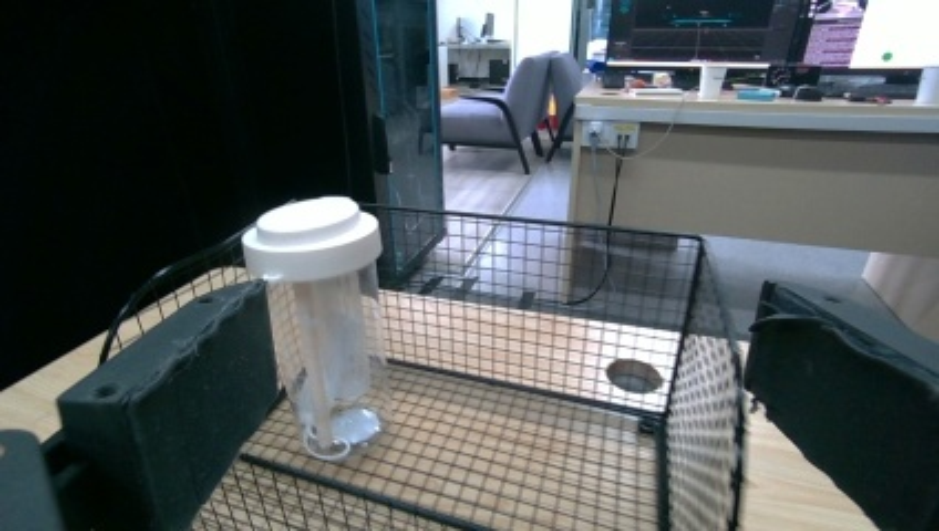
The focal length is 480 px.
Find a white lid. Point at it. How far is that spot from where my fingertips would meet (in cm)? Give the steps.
Where the fingertips would meet: at (506, 293), depth ≈ 11.2 cm
White lid: at (311, 240), depth ≈ 28.3 cm
Forward = object depth - fingertip depth = 28.3 - 11.2 = 17.1 cm
Right of the fingertips ≈ -10.1 cm
Down from the fingertips ≈ -2.1 cm
Total distance = √(forward² + right² + down²) = √(17.1² + (-10.1)² + (-2.1)²) = 20.0 cm
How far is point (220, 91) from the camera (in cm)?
137.1
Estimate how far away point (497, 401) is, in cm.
41.7
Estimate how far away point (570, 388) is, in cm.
42.9
